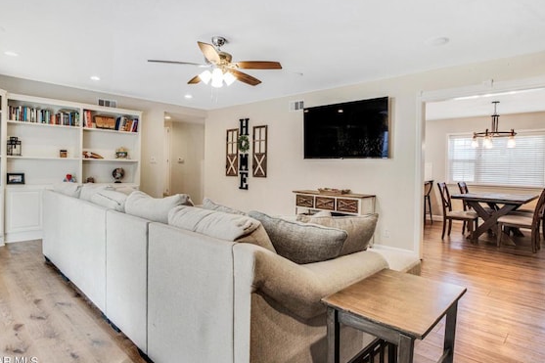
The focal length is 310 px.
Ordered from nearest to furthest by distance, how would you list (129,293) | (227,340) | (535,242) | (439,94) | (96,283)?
(227,340)
(129,293)
(96,283)
(439,94)
(535,242)

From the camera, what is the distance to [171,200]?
80.9 inches

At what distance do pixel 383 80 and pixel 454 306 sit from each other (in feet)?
12.1

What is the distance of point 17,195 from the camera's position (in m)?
4.74

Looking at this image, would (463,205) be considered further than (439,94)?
Yes

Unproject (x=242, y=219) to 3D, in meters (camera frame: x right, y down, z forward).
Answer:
(-0.14, 0.18, 1.50)

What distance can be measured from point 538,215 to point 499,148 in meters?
2.72

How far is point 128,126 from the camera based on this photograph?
5.80 meters

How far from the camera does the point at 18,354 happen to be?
6.65 ft

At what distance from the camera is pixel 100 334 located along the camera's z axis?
7.44ft

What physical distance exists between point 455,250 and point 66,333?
4.82m

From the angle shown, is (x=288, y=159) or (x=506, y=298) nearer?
(x=506, y=298)

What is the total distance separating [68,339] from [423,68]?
4524 mm

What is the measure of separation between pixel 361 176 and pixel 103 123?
447 centimetres

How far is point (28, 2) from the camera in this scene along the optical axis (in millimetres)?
2562

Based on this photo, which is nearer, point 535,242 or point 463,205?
point 535,242

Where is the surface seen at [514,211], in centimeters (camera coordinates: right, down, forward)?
(433, 54, 554)

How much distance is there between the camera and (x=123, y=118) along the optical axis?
18.9 ft

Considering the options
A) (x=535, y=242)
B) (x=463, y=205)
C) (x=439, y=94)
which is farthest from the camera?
(x=463, y=205)

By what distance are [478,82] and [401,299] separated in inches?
135

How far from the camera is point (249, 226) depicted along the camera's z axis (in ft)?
4.78

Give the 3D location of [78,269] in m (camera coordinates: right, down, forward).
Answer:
(-1.72, 0.78, 2.86)

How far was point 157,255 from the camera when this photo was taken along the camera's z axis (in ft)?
5.87
